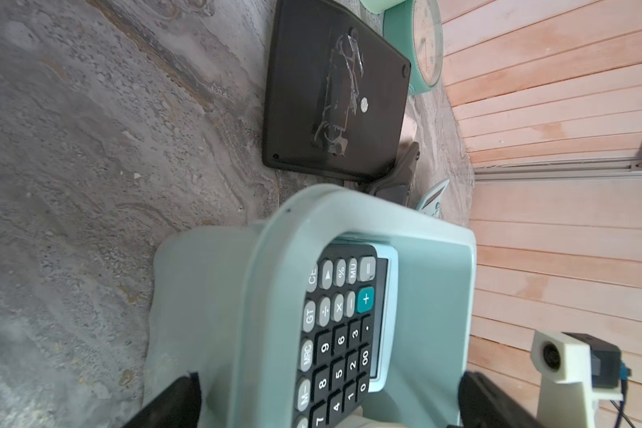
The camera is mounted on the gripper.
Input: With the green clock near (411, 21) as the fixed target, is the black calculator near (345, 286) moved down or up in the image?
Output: Up
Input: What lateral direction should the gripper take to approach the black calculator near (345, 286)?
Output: Right
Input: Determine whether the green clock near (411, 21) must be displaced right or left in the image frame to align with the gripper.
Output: Left
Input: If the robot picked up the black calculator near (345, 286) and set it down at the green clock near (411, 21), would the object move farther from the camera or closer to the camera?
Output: Farther
